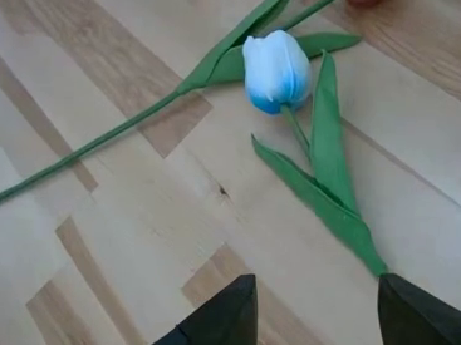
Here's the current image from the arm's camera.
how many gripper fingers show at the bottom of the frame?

Two

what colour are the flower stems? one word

Green

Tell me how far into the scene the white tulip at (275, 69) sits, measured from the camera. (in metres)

Its depth is about 0.218 m.

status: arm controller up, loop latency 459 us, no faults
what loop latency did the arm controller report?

The arm controller reported a loop latency of 459 us.

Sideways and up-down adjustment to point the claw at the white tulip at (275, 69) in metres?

Approximately 0.014 m to the left and 0.055 m up.

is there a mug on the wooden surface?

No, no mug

